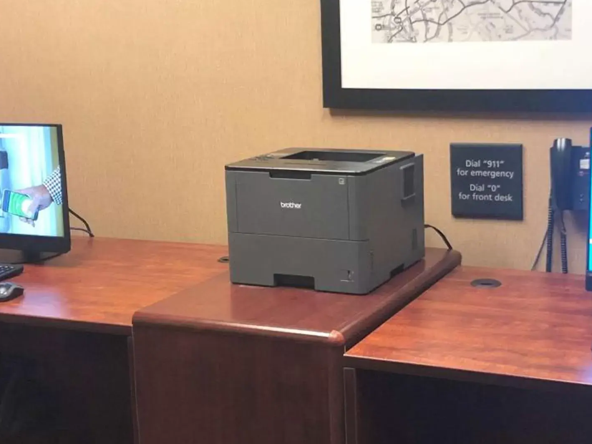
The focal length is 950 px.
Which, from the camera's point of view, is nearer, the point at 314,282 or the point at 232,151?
the point at 314,282

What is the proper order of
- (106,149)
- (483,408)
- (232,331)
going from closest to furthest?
(232,331)
(483,408)
(106,149)

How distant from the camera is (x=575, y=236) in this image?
7.65 feet

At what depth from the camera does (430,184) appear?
248 cm

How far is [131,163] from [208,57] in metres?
0.42

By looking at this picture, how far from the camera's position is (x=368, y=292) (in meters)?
2.07

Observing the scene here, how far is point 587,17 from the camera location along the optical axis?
2192mm

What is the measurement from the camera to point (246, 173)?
84.4 inches

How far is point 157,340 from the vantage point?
2.00 meters

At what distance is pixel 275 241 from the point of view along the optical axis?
2.14m

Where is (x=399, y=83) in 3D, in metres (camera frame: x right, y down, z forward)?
(0.27, -0.36, 2.45)

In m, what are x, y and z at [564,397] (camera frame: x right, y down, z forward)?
(0.65, 0.42, 2.27)

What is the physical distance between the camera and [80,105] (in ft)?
9.58

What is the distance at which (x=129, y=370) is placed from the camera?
2.20m

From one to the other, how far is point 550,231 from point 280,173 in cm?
72

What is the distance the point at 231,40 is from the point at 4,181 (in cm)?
73

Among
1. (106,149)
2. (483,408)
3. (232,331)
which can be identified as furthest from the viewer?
(106,149)

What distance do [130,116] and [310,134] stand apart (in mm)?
583

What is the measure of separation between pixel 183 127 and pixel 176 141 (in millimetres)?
48

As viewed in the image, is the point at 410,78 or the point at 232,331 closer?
the point at 232,331

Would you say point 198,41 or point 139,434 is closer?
point 139,434

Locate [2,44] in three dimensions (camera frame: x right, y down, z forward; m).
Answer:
(-0.90, -0.55, 3.00)

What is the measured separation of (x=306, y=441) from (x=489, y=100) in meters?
0.98
